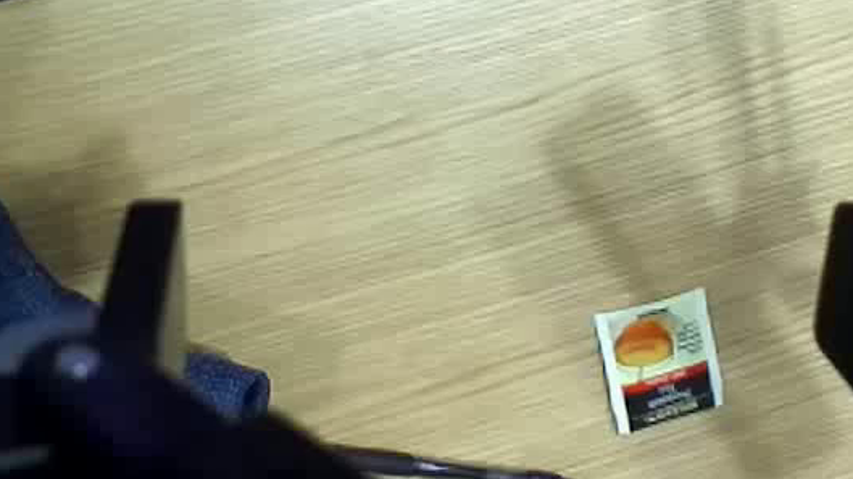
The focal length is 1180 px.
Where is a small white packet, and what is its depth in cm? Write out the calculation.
Pixel: (658, 347)
Edge pixels: (649, 304), (672, 418)
Size in the image = sqrt((672 - 649)**2 + (418 - 304)**2) = 116 px
Actual size ~ 6.1 cm
Depth = focal length * actual size / size in the image = 1180 * 6.1 / 116 = 62.1 cm
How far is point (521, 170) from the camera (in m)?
0.569
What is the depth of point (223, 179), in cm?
55.1
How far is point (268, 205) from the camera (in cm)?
55.5
